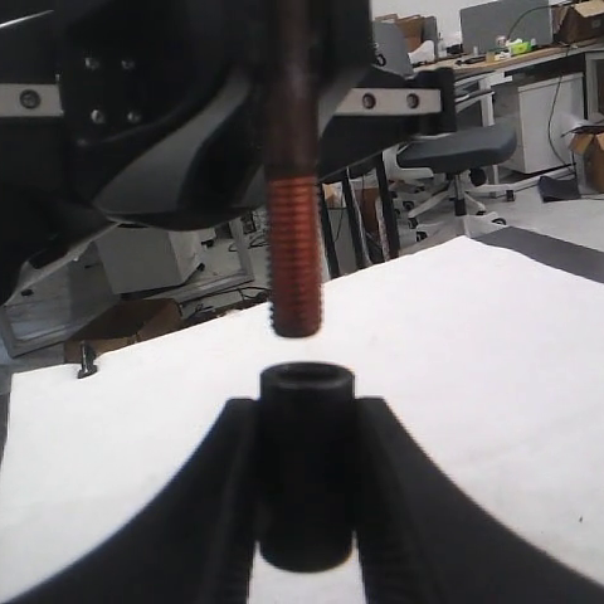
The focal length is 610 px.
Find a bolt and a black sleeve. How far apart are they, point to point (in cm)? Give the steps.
Bolt: pixel (295, 240), depth ≈ 10.3 cm
Black sleeve: pixel (307, 422), depth ≈ 10.5 cm
Difference across the image ≈ 3.1 cm
Depth difference = 10.5 − 10.3 = 0.2 cm
Distance = √(difference across the image² + depth difference²) = √(3.1² + 0.2²) = 3.1 cm
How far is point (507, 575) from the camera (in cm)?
6.5
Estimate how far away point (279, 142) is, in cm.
9.8
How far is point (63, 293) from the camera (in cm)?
344.7
